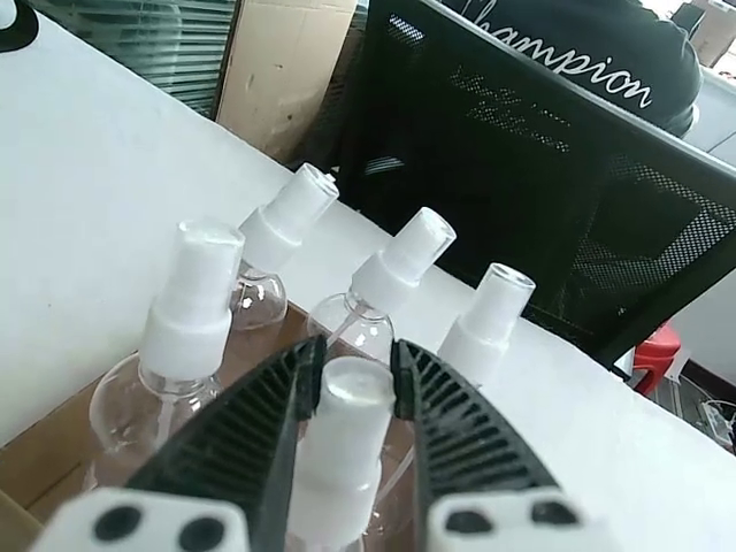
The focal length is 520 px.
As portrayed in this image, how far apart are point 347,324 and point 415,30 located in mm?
403

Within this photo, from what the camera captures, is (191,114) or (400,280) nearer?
(400,280)

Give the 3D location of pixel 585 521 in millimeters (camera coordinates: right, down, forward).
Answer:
(30, 36, 75)

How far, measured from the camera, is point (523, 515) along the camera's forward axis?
0.076 metres

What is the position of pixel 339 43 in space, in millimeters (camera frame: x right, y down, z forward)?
(-105, -636, 1418)

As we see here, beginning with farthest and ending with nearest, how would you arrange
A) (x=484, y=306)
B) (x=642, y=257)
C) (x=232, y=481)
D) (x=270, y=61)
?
1. (x=270, y=61)
2. (x=642, y=257)
3. (x=484, y=306)
4. (x=232, y=481)

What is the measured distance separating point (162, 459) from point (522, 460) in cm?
6.2

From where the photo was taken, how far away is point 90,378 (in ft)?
0.863

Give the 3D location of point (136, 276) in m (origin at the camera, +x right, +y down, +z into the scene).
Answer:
(-0.152, 0.000, 0.327)

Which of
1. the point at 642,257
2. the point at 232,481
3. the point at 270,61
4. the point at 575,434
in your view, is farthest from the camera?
the point at 270,61

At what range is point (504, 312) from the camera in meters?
0.190

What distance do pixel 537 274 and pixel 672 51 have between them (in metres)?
0.387

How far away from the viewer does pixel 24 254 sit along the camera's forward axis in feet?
0.997

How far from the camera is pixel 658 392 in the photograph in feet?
6.878

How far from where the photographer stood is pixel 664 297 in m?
0.570

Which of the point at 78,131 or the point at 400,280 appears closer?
the point at 400,280

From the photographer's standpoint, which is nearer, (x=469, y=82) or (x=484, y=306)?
(x=484, y=306)

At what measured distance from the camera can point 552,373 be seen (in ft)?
1.448

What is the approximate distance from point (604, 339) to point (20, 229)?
1.975 ft

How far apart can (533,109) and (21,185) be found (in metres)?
0.428

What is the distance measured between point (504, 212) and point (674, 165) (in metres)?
0.174

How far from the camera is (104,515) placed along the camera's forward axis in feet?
0.240

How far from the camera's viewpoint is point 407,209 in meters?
0.650
